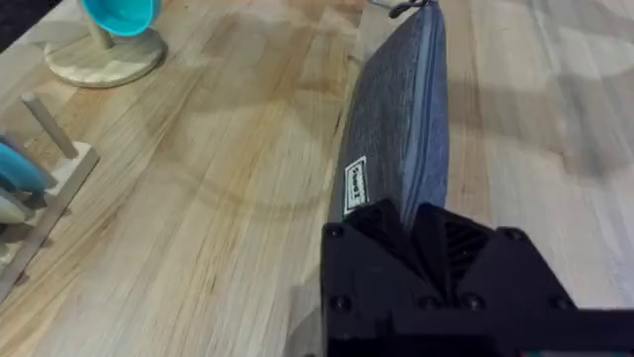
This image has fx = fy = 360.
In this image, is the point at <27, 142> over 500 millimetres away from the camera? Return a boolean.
False
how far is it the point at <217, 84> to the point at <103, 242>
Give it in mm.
171 millimetres
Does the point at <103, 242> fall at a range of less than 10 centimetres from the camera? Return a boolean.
False
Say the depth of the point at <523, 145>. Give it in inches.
13 inches
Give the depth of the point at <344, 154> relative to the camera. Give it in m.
0.26 metres
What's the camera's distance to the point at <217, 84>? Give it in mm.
339 millimetres
